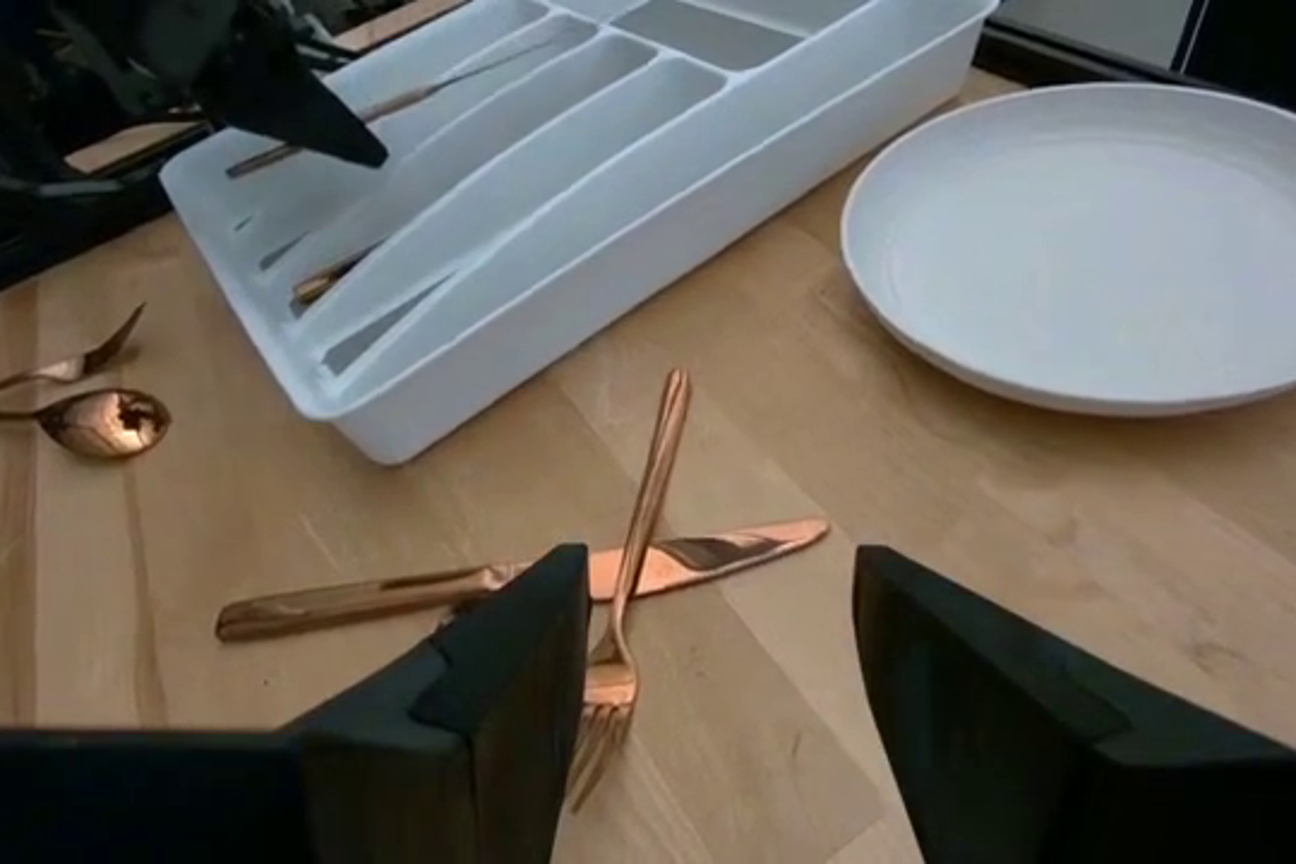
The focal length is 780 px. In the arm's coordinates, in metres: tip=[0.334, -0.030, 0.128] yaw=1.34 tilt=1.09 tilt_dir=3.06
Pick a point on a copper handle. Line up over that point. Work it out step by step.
Copper handle: at (298, 610)
Going straight down, the gripper lands at: (832, 828)
Offset right in the image ≈ -0.184 m
Offset up in the image ≈ 0.083 m
Image right, in the arm's axes = (cos(yaw), sin(yaw)) = (cos(1.34), sin(1.34)) = (0.229, 0.973)
Image up, in the arm's axes = (-sin(yaw), cos(yaw)) = (-0.973, 0.229)
Move = offset right × image right + offset up × image up = -0.184 × (0.229, 0.973) + 0.083 × (-0.973, 0.229) = (-0.123, -0.160) m
New position = tip + move = (0.334, -0.030) + (-0.123, -0.160) = (0.211, -0.190) m
Length of the move = √((-0.123)² + (-0.160)²) = 0.202 m
Lined up before the move (within 0.02 m)? 0.202 ≥ 0.02, so no
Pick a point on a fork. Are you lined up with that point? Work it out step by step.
Fork: at (613, 663)
Going straight down, the gripper lands at: (832, 828)
Offset right in the image ≈ -0.063 m
Offset up in the image ≈ 0.052 m
Image right, in the arm's axes = (cos(yaw), sin(yaw)) = (cos(1.34), sin(1.34)) = (0.229, 0.973)
Image up, in the arm's axes = (-sin(yaw), cos(yaw)) = (-0.973, 0.229)
Move = offset right × image right + offset up × image up = -0.063 × (0.229, 0.973) + 0.052 × (-0.973, 0.229) = (-0.065, -0.049) m
New position = tip + move = (0.334, -0.030) + (-0.065, -0.049) = (0.269, -0.079) m
Length of the move = √((-0.065)² + (-0.049)²) = 0.081 m
Lined up (within 0.02 m)? 0.081 ≥ 0.02, so no
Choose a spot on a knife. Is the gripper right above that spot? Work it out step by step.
Knife: at (687, 560)
Going straight down, the gripper lands at: (832, 828)
Offset right in the image ≈ -0.036 m
Offset up in the image ≈ 0.087 m
Image right, in the arm's axes = (cos(yaw), sin(yaw)) = (cos(1.34), sin(1.34)) = (0.229, 0.973)
Image up, in the arm's axes = (-sin(yaw), cos(yaw)) = (-0.973, 0.229)
Move = offset right × image right + offset up × image up = -0.036 × (0.229, 0.973) + 0.087 × (-0.973, 0.229) = (-0.093, -0.015) m
New position = tip + move = (0.334, -0.030) + (-0.093, -0.015) = (0.241, -0.045) m
Length of the move = √((-0.093)² + (-0.015)²) = 0.094 m
Lined up (within 0.02 m)? 0.094 ≥ 0.02, so no
